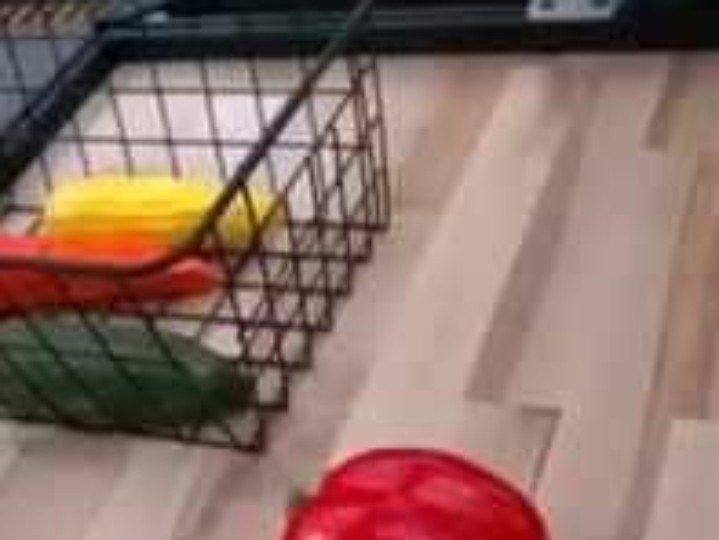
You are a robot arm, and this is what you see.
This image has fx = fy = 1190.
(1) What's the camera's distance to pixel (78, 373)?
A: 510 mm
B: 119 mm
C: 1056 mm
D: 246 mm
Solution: A
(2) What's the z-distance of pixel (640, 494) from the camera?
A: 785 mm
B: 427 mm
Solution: B
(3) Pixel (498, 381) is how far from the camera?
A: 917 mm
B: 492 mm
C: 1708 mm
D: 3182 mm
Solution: B
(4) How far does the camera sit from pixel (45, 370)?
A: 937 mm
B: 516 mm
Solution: B
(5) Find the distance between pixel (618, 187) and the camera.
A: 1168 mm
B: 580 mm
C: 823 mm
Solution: B
